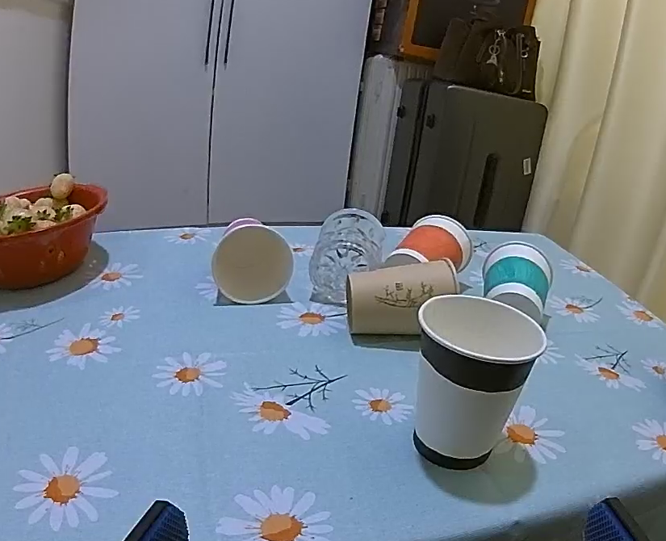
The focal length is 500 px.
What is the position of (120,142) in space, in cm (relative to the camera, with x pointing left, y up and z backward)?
(73.2, 46.5, -158.2)

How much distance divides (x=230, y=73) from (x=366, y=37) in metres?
0.480

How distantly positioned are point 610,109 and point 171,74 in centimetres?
133.4

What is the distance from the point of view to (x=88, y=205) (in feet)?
1.762

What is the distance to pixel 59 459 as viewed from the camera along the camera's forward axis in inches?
10.30

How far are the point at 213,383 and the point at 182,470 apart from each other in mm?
87

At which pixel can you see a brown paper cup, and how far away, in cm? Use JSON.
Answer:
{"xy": [398, 304], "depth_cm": 40.2}

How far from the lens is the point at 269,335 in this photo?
0.418m

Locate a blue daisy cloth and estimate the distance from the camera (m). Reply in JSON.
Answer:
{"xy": [144, 407], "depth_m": 0.317}

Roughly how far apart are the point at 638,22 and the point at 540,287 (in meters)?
1.051

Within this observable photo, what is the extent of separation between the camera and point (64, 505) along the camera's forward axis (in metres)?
0.230

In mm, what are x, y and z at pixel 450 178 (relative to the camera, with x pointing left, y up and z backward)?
(-324, 267, -1379)

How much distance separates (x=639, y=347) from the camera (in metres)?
0.458

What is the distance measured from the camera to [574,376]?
397 millimetres

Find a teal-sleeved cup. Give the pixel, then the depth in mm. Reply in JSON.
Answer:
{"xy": [515, 279], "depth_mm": 435}

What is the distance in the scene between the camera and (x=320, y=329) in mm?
432

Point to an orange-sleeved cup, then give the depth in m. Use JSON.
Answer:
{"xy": [436, 245], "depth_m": 0.496}

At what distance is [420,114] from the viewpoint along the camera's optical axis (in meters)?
1.400

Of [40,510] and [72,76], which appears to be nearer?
[40,510]

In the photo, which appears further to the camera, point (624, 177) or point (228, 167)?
point (228, 167)

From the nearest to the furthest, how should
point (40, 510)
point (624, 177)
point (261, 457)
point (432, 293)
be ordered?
point (40, 510) → point (261, 457) → point (432, 293) → point (624, 177)

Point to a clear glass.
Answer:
(345, 245)

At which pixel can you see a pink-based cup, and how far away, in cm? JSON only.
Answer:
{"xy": [251, 262], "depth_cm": 45.5}
